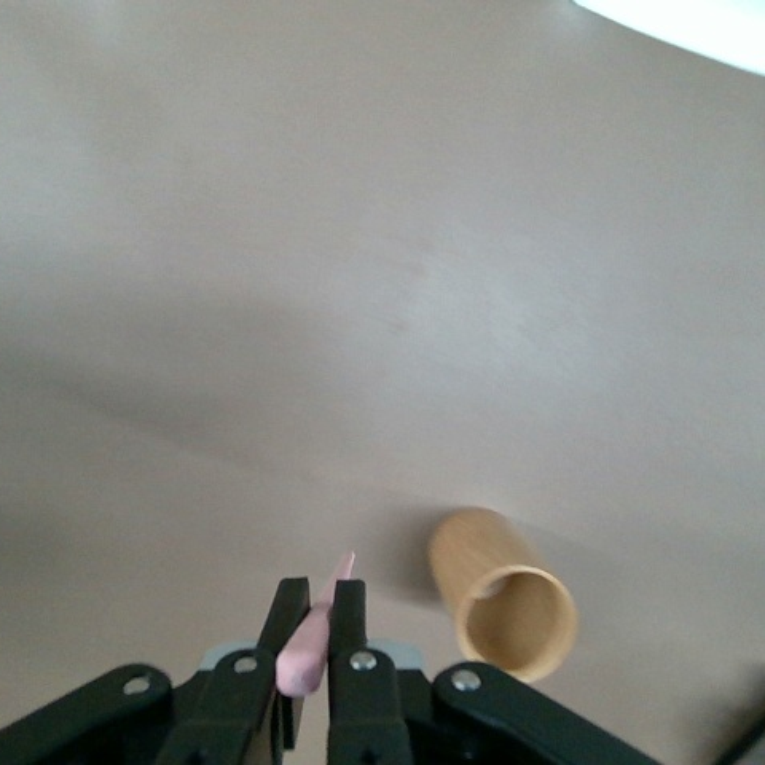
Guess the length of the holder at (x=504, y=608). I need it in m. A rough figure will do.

0.14 m

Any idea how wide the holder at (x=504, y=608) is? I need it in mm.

73 mm

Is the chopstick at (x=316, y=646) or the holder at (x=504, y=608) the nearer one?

The chopstick

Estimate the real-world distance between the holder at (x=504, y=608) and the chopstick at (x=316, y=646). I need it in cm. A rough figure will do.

41 cm

